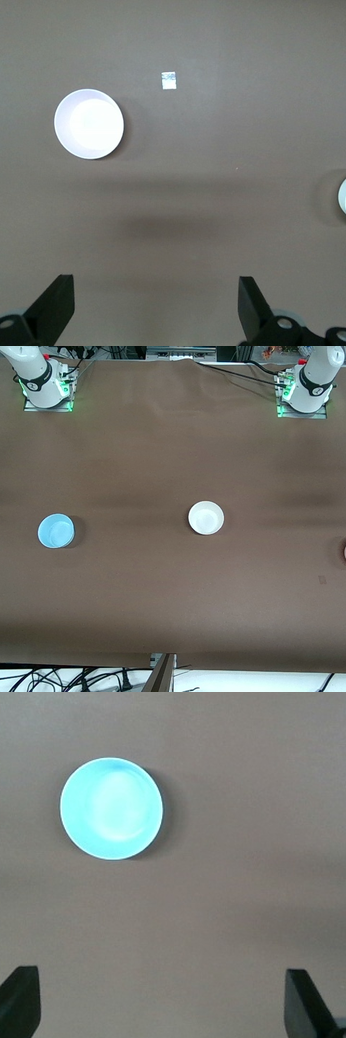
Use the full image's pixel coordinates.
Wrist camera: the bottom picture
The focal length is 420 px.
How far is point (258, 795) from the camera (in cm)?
52.3
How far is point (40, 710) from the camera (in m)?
0.51
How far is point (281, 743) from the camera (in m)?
0.51
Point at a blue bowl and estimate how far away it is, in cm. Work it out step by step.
Pixel: (112, 809)
Endpoints: (74, 771), (148, 846)
Apparent span = √((148 - 74)² + (846 - 771)²) = 105 px
Actual span ≈ 12.2 cm
Distance from the camera = focal length · actual span / apparent span = 420 · 12.2 / 105 = 48.8 cm
